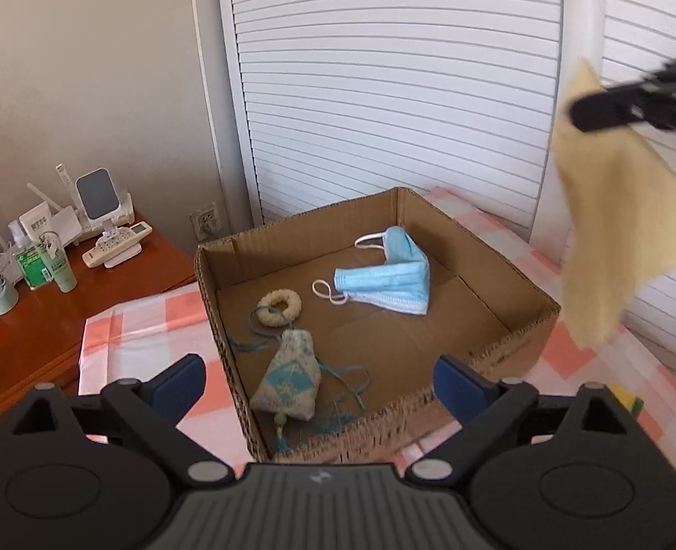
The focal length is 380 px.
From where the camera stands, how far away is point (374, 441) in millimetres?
232

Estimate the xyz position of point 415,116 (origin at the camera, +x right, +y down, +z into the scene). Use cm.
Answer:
(12.5, -24.9, 56.0)

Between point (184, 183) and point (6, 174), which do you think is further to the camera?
point (184, 183)

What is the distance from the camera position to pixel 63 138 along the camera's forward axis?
0.621 m

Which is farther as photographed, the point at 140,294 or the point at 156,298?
the point at 140,294

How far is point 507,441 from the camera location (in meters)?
0.072

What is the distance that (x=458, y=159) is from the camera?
1.797 ft

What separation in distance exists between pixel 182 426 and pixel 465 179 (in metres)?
0.507

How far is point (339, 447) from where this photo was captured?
0.213 metres

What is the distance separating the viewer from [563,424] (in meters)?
0.066

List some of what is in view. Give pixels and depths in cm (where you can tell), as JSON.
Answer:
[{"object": "cloth", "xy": [624, 227]}, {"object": "blue face mask", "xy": [391, 278], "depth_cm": 33.8}, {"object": "wooden nightstand", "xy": [43, 330], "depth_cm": 45.2}, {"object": "shallow cardboard box", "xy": [524, 330], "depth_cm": 25.4}, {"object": "cream ring", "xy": [279, 309]}, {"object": "patterned sachet pouch", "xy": [291, 378], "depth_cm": 28.4}]

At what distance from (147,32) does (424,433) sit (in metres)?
0.905

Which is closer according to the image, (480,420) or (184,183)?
(480,420)

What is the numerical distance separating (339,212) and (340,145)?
336mm

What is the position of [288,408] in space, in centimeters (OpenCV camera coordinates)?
(-3.6, 9.9, 26.9)

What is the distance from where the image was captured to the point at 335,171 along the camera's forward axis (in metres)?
0.759

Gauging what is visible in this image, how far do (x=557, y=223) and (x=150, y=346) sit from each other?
51.1cm

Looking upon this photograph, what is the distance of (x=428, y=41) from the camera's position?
1.542ft
